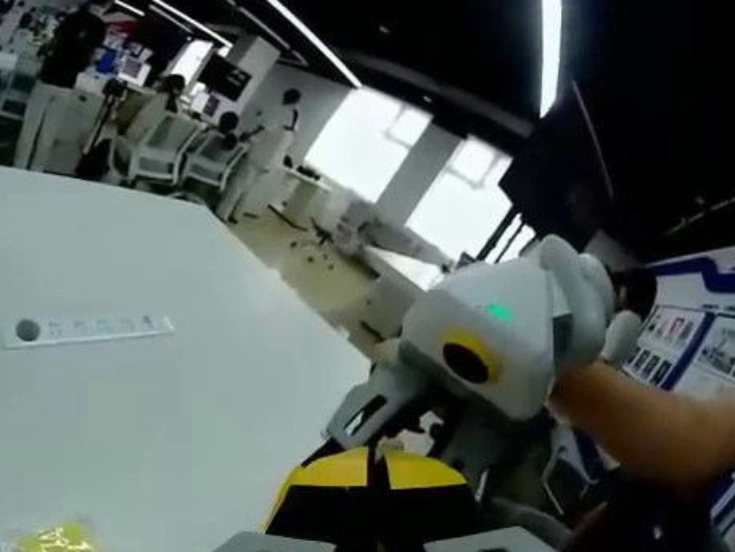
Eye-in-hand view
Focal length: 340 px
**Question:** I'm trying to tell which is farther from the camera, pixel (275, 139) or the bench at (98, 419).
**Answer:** pixel (275, 139)

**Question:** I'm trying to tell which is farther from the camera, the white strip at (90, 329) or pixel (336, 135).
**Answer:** pixel (336, 135)

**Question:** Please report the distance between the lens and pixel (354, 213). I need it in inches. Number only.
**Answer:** 197.3

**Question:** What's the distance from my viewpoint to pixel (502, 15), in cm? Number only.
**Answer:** 211.6

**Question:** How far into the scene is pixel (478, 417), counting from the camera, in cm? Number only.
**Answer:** 15.5

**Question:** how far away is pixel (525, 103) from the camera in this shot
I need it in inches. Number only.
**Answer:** 129.6

